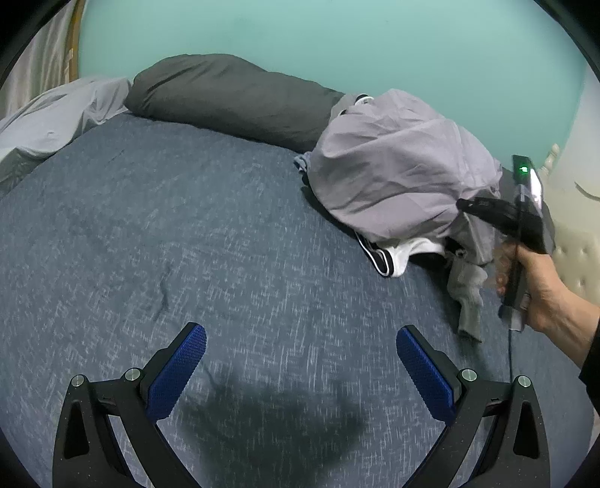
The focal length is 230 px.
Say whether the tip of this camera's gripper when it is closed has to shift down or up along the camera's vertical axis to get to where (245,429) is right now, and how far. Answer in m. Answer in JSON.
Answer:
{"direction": "down", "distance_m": 0.134}

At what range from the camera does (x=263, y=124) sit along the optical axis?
56.4 centimetres

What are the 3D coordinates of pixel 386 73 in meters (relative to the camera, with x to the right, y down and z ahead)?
(0.336, -0.702, 0.641)

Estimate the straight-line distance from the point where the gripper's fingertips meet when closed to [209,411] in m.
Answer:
0.153

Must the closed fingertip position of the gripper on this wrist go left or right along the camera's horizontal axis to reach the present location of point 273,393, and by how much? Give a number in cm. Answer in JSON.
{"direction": "left", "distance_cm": 2.7}

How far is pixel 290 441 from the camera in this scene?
171mm

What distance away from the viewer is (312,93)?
1.942ft

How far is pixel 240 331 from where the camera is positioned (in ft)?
0.806

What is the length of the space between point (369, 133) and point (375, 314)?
0.280 m

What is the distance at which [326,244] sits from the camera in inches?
15.09

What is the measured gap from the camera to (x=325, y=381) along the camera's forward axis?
0.751ft

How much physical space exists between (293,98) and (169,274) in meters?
0.586

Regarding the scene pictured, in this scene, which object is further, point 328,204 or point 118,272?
point 328,204

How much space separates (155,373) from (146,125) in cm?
82.6

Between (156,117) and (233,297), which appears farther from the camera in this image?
(156,117)

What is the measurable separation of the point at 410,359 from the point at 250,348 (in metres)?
0.183

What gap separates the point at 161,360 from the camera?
0.075 meters

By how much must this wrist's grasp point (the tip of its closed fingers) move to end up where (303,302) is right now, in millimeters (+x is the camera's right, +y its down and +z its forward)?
(5, 28, 165)

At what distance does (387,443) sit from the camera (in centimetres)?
18.6

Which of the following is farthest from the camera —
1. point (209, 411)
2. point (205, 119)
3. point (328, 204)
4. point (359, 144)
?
point (205, 119)

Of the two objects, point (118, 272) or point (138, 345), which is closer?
point (138, 345)

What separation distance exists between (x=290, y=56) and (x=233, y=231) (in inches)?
31.13

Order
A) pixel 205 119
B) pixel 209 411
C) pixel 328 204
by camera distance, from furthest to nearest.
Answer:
pixel 205 119 → pixel 328 204 → pixel 209 411

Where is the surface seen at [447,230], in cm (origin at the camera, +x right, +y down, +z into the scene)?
(25.9, -4.1, 34.2)

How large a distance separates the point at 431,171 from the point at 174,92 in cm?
76.0

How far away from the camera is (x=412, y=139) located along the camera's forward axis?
31.7 centimetres

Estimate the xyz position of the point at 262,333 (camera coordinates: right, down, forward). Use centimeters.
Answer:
(-4.3, 9.1, 25.1)
